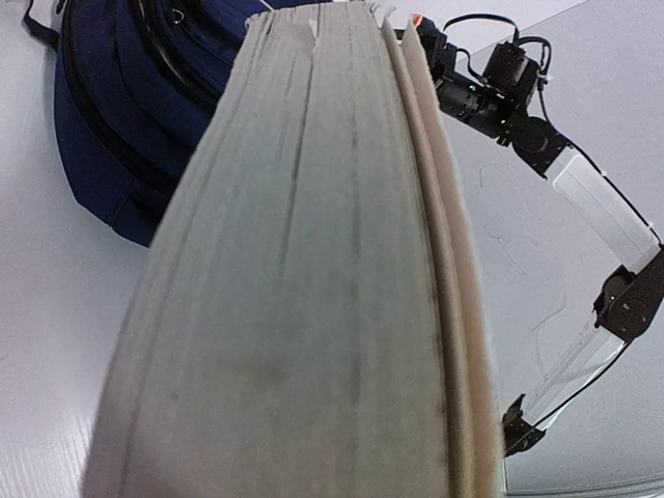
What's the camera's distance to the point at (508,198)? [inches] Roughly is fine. 27
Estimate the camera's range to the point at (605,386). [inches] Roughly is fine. 20
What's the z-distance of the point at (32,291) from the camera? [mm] 184
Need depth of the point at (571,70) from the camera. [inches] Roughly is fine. 23
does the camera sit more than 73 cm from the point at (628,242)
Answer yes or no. No.
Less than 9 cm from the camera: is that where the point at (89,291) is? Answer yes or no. No.
